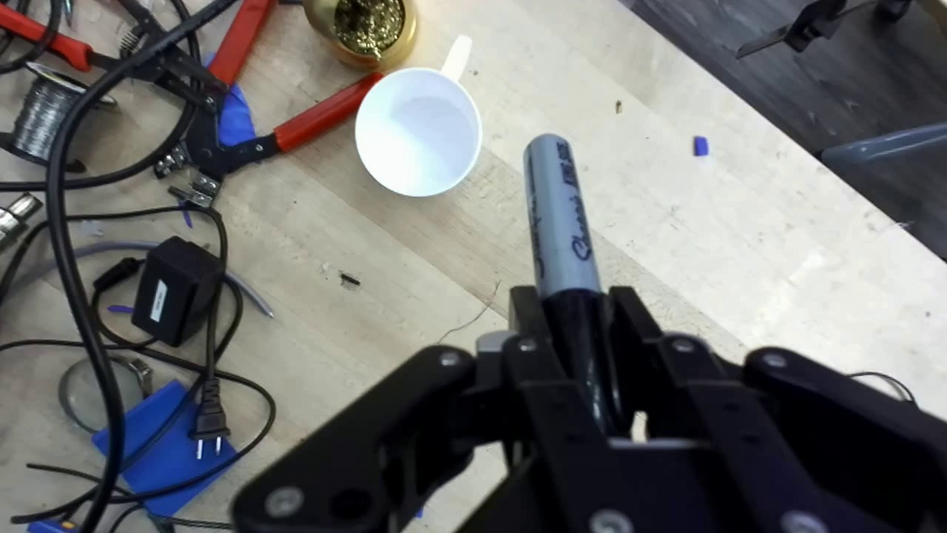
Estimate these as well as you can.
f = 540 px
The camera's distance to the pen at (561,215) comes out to 184mm.
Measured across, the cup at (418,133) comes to 73mm.
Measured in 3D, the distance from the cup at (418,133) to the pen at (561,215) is 167mm.
